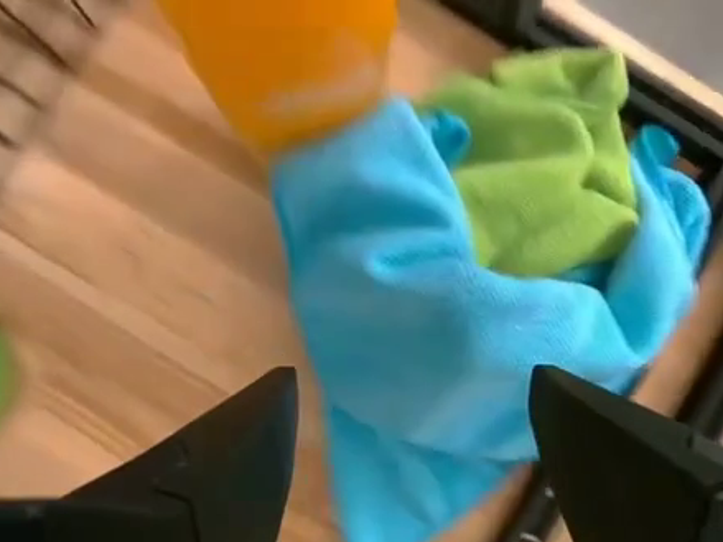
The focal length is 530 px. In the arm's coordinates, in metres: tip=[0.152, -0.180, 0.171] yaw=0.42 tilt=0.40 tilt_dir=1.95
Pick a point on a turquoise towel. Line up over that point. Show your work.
Turquoise towel: at (432, 330)
Where the gripper would land: (392, 351)
Gap right in the image: about 0.014 m
Gap up in the image: about 0.009 m
Image right, in the arm's axes = (cos(yaw), sin(yaw)) = (cos(0.42), sin(0.42)) = (0.913, 0.408)
Image up, in the arm's axes = (-sin(yaw), cos(yaw)) = (-0.408, 0.913)
Move = gap right * image right + gap up * image up = 0.014 * (0.913, 0.408) + 0.009 * (-0.408, 0.913) = (0.009, 0.014) m
Goal = tip + move = (0.152, -0.180) + (0.009, 0.014) = (0.161, -0.166) m
Length of the move = sqrt(0.009^2 + 0.014^2) = 0.017 m
Already lined up (within 0.02 m)? 0.017 < 0.02, so yes
